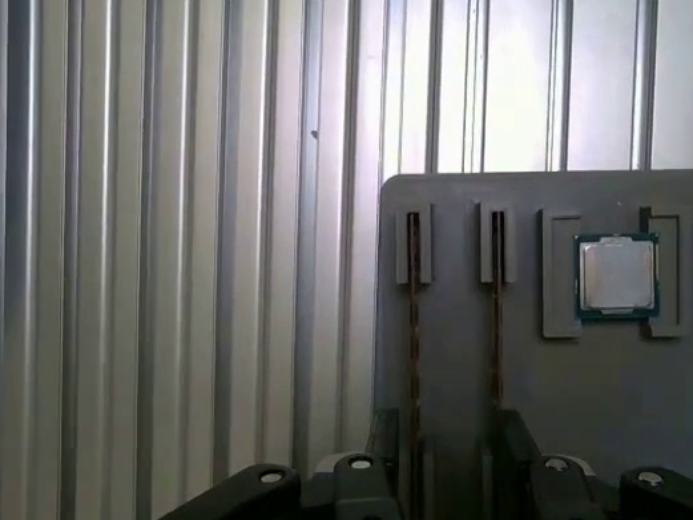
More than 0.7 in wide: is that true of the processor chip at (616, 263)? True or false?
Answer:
true
